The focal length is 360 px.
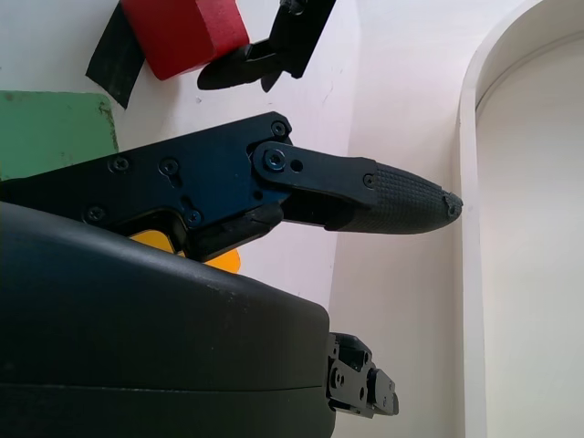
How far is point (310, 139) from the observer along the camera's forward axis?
554 mm

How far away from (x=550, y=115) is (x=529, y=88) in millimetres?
119

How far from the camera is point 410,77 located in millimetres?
1113

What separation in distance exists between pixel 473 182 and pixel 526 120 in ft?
1.40

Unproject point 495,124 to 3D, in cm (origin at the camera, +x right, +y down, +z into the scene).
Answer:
(52.6, -25.6, 95.3)

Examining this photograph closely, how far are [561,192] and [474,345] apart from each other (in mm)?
479

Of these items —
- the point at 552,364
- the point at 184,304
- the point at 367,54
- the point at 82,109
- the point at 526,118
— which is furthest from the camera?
the point at 367,54

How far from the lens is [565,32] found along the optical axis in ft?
3.09

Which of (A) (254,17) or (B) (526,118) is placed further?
(B) (526,118)

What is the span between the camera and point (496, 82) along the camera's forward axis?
1.00 meters

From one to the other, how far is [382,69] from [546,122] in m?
0.50

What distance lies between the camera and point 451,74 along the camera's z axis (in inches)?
42.12

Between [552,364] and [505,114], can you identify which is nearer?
[552,364]

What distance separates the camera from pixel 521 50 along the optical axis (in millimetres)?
968

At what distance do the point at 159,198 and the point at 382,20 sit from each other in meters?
1.45

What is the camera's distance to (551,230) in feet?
2.47

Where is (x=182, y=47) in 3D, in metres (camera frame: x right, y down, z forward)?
(-0.064, -0.095, 0.196)

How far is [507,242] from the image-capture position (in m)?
0.78

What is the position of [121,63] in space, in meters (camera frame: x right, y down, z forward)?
(-0.098, -0.086, 0.196)

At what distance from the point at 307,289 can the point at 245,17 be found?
0.39m

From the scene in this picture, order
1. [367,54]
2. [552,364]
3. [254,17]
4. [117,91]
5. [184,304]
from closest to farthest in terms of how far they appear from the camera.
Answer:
[184,304]
[117,91]
[254,17]
[552,364]
[367,54]

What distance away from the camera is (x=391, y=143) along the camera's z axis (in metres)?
1.00

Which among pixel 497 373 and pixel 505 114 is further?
pixel 505 114
